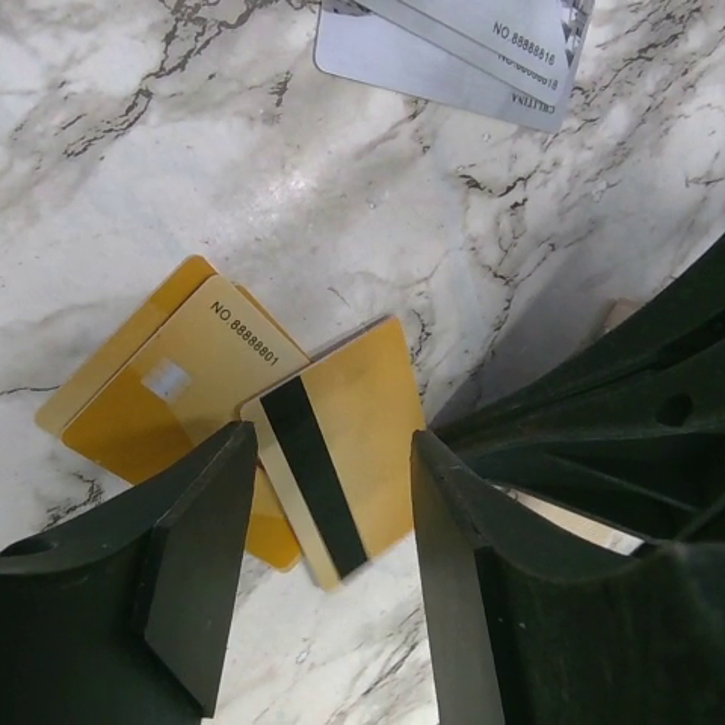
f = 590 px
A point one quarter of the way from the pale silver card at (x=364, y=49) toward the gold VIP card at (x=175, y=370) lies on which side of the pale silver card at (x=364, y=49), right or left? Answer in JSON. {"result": "left"}
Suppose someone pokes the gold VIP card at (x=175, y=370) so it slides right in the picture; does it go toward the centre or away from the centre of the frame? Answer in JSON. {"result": "toward the centre"}
